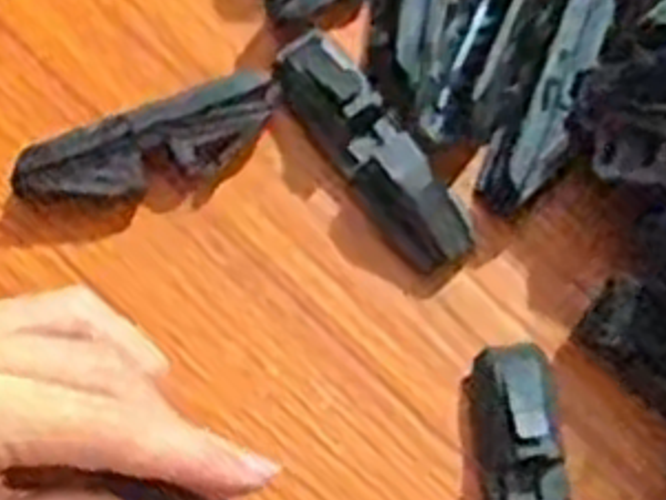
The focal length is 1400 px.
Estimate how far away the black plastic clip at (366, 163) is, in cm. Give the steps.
Endpoints: (289, 42), (458, 265)
Actual size: about 7.4 cm
Size in pixels = sqrt((458 - 289)^2 + (265 - 42)^2) = 280 px
Distance = focal length * actual size / size in pixels = 1400 * 7.4 / 280 = 37.0 cm
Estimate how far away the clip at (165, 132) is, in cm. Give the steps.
Endpoints: (11, 189), (279, 96)
Actual size: about 7.5 cm
Size in pixels = sqrt((279 - 11)^2 + (189 - 96)^2) = 284 px
Distance = focal length * actual size / size in pixels = 1400 * 7.5 / 284 = 37.0 cm
